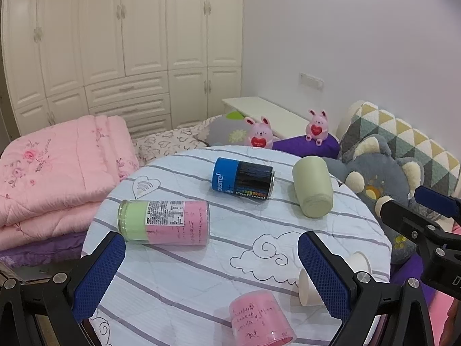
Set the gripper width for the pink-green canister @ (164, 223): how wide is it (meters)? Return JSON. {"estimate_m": 0.063}
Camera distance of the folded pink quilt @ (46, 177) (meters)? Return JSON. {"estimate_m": 0.684}
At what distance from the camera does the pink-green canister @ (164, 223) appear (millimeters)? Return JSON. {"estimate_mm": 273}
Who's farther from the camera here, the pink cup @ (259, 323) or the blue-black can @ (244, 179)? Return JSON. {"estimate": "blue-black can"}
